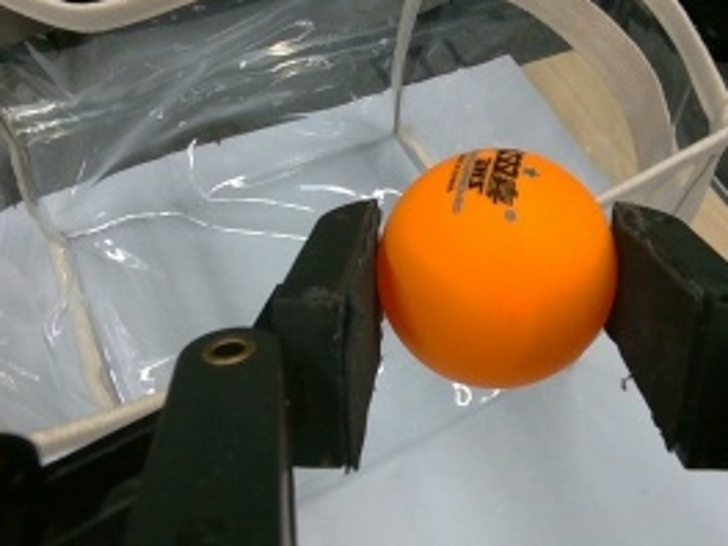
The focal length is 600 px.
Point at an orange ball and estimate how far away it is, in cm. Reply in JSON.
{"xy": [497, 257], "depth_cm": 7.2}
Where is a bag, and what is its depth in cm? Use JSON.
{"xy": [117, 142], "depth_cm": 30.7}
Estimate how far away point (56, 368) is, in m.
0.32
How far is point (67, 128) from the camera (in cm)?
28.4
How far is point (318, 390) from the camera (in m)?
0.07
